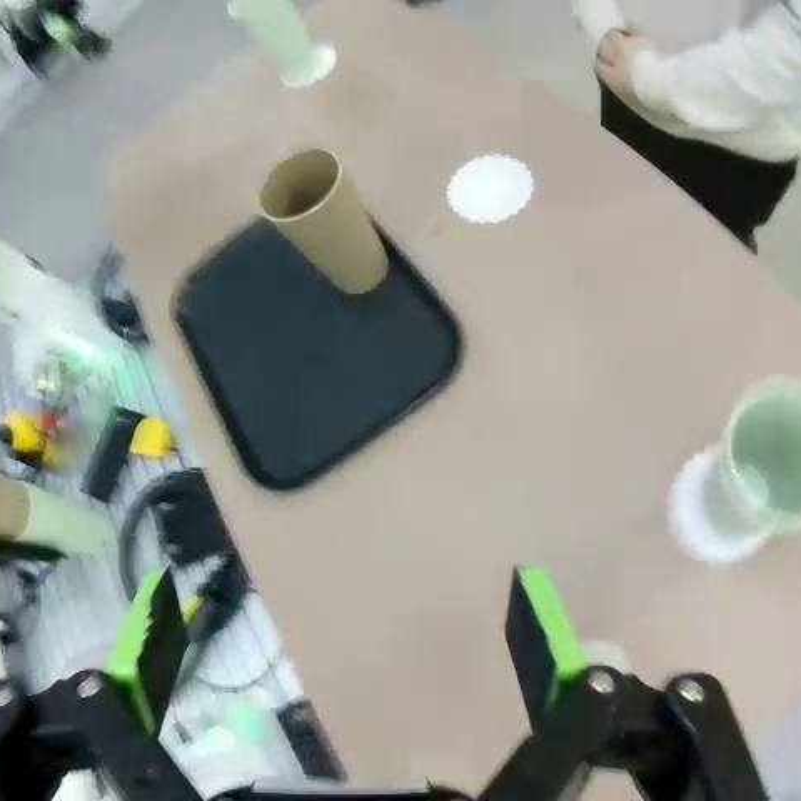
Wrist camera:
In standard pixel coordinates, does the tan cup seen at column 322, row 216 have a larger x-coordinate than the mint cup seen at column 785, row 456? no
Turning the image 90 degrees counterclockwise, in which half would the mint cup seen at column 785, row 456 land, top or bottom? top
